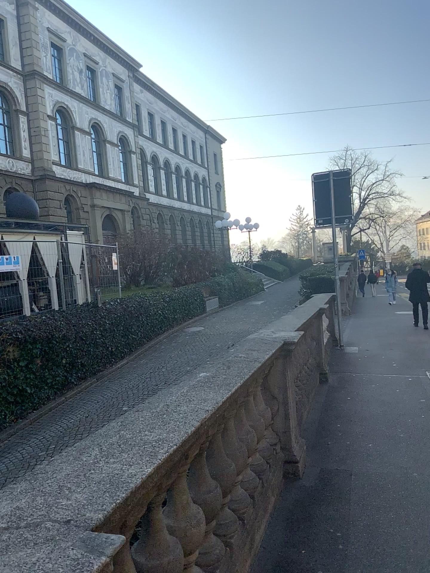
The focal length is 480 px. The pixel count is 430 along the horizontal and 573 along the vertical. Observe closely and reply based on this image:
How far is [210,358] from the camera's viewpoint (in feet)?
9.34

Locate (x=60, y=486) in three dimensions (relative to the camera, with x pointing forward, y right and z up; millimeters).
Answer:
(1163, -375, -503)

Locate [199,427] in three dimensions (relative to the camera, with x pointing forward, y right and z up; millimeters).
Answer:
(1653, -51, -512)

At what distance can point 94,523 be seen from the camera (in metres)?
1.01

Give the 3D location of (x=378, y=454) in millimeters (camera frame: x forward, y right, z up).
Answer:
(3971, 1373, -1455)

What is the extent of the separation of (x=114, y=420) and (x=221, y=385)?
624 mm

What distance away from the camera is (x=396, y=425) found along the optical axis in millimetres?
4625

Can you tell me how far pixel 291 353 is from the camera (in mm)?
3801

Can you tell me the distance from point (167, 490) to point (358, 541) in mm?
1497

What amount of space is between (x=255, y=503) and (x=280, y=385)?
91 cm

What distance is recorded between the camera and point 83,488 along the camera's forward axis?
3.78ft

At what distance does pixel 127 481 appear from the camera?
121 cm

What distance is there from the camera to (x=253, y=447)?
294 cm

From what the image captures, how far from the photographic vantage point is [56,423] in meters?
1.74

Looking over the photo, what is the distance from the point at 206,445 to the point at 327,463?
198 centimetres

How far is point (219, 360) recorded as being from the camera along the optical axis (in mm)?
2744
